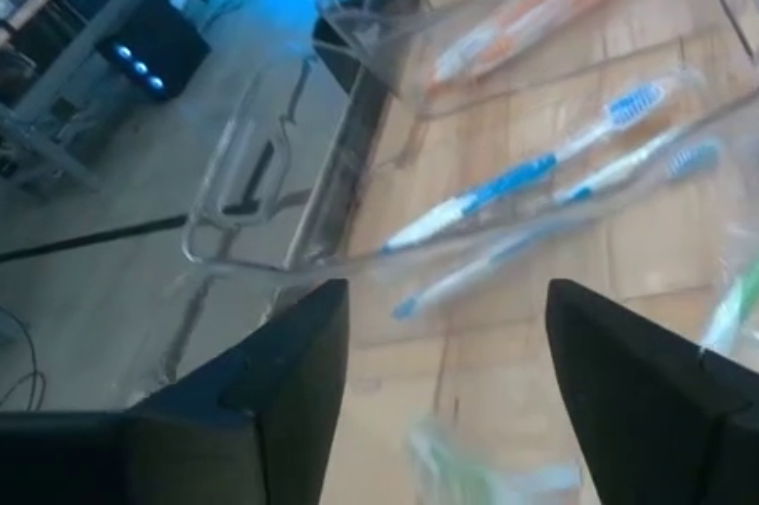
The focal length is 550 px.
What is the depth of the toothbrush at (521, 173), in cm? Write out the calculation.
True span ≈ 19.8 cm
Opposite edges: (394, 249), (693, 71)
Span in pixels = √((693 - 394)² + (249 - 71)²) = 348 px
Distance = focal length × true span / span in pixels = 550 × 19.8 / 348 = 31.3 cm
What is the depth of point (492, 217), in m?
0.30
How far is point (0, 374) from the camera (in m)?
2.39
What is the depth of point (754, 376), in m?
0.07
